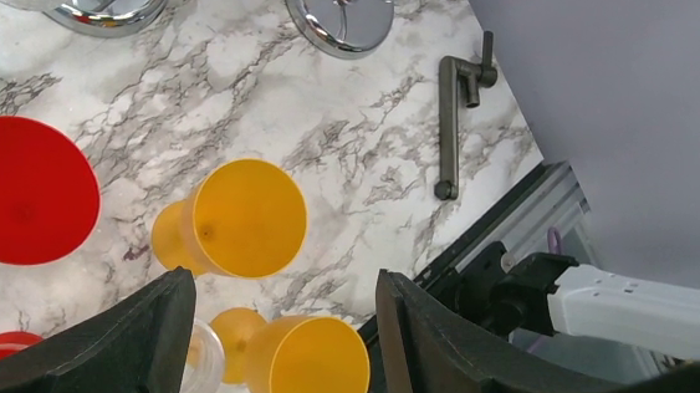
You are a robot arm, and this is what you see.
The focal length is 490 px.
<question>What is the remaining forward travel for the fingers to reach the red bowl seen at (13, 190)? Give it in cm. Just the number.</question>
<answer>12.4</answer>
<question>Is the red bowl seen at (13, 190) located at the right of the gripper, in this picture?</question>
<answer>No</answer>
